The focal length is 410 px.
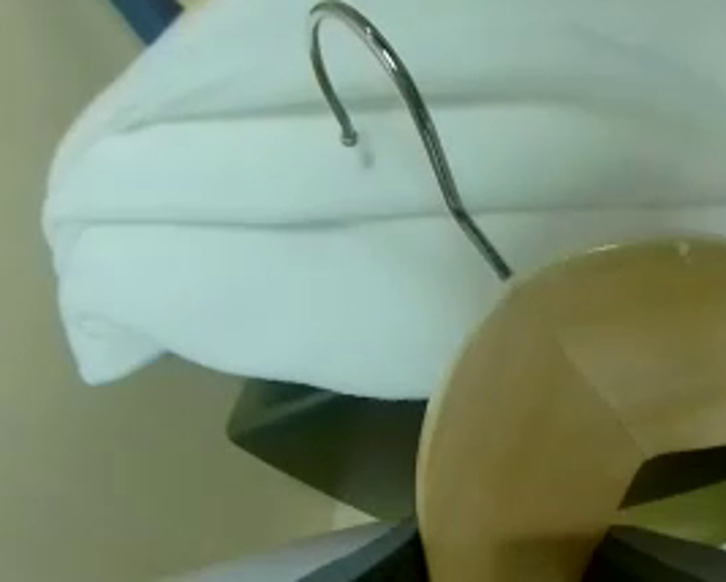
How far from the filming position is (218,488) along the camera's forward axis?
34.6 centimetres

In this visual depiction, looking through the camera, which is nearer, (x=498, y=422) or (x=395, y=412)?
(x=498, y=422)

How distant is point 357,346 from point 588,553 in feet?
0.305

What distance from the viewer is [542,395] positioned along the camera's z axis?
0.244 ft

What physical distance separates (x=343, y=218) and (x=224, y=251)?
4.6 centimetres

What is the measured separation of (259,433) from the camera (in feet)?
0.709

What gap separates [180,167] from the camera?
5.61 inches

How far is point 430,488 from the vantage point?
0.077 metres

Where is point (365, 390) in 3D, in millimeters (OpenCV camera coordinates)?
(0, 35, 147)

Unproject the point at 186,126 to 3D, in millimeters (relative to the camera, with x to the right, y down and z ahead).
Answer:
(-62, -55, 141)

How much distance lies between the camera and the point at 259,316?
0.484 ft

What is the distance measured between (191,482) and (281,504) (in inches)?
3.60

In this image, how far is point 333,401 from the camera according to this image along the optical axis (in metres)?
0.183

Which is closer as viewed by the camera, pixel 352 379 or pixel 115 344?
pixel 352 379

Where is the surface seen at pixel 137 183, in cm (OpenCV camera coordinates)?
(-8.3, -3.9, 15.1)

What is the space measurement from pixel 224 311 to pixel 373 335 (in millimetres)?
55

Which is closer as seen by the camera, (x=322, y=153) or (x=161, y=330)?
(x=322, y=153)

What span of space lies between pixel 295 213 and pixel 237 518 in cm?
31.8

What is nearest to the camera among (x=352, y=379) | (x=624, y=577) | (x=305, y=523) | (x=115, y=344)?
(x=624, y=577)

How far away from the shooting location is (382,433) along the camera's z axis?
0.193m

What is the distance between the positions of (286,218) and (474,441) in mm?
92

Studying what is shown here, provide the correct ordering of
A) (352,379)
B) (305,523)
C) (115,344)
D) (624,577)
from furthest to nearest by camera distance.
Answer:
(305,523) → (115,344) → (352,379) → (624,577)

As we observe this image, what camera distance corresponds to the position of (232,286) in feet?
0.485
